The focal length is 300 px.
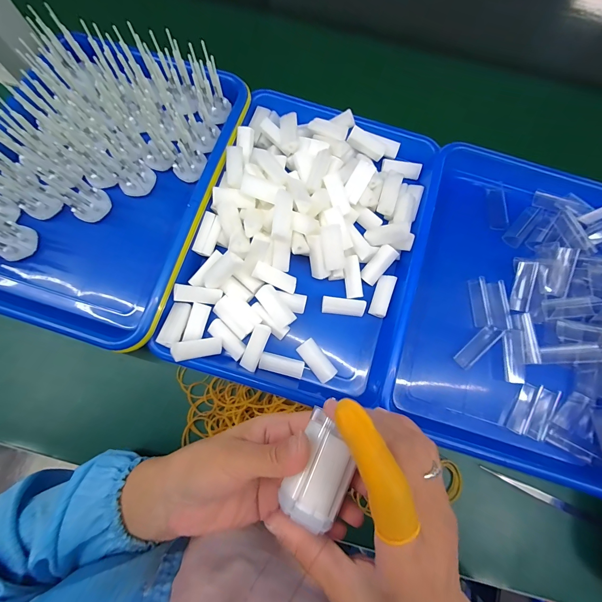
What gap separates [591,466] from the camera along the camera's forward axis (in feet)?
1.001

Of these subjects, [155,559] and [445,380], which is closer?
[155,559]

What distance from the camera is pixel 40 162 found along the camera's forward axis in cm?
31.9

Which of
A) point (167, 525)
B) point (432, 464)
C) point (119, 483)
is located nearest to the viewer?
point (432, 464)

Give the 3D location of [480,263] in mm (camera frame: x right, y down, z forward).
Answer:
(207, -43, 347)

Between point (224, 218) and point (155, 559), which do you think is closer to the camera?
point (155, 559)

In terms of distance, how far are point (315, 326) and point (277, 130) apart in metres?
0.229

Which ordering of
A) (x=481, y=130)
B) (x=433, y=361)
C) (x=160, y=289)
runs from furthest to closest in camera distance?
(x=481, y=130), (x=433, y=361), (x=160, y=289)

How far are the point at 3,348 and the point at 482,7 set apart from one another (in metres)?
1.962

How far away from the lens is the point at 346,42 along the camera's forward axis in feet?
4.619

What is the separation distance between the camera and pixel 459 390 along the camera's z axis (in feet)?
1.034

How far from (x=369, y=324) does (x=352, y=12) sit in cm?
163.0

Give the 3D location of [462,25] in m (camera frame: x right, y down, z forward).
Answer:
(0.727, -1.238, 1.355)

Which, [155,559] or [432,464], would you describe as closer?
[432,464]

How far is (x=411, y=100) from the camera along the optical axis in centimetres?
160.1

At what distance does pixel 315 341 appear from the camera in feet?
1.073

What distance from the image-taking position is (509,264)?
341mm

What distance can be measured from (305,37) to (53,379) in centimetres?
165.7

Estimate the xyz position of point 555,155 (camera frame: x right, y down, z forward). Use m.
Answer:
(1.543, -0.883, 1.822)

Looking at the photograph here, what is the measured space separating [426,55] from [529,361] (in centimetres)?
176.9

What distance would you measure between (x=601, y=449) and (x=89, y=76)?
660 mm

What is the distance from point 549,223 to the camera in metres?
0.352

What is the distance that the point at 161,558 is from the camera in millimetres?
209
